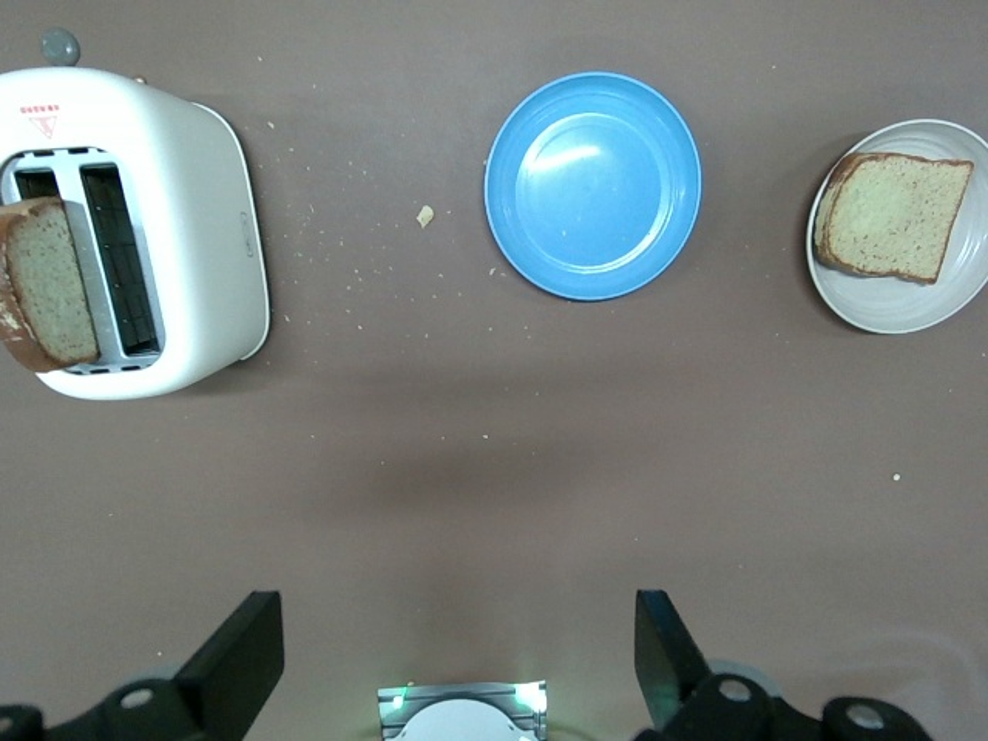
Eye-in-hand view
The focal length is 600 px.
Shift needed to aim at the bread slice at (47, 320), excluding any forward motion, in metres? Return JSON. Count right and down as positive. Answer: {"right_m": -0.272, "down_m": -0.079}
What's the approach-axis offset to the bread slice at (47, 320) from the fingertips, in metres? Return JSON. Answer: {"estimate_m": 0.212}
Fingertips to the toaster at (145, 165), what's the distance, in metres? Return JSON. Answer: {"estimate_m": 0.378}
